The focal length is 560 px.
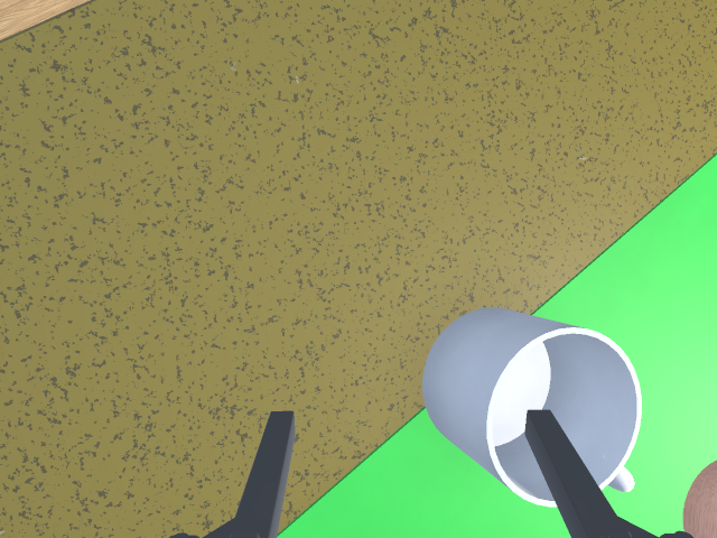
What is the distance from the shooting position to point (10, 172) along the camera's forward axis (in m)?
0.267

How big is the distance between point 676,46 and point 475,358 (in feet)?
0.855

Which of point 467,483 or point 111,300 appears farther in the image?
point 467,483

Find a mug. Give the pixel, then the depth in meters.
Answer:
[539,380], 0.351 meters

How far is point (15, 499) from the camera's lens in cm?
27.6

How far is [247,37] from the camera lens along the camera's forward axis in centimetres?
29.4

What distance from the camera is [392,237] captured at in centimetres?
32.4

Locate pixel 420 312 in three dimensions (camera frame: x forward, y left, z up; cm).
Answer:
(33.2, -3.7, -2.6)

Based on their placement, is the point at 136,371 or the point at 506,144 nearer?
the point at 136,371

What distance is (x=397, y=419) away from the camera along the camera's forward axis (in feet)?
1.090

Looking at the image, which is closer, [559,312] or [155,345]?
[155,345]

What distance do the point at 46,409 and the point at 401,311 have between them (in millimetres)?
192

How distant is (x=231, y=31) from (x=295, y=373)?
185mm

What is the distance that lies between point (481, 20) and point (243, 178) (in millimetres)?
170

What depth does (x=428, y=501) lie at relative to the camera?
33.9 cm

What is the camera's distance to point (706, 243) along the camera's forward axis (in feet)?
1.274

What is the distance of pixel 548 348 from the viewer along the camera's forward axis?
0.348m

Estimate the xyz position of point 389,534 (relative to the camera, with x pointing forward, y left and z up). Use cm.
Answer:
(33.3, -1.8, -15.7)
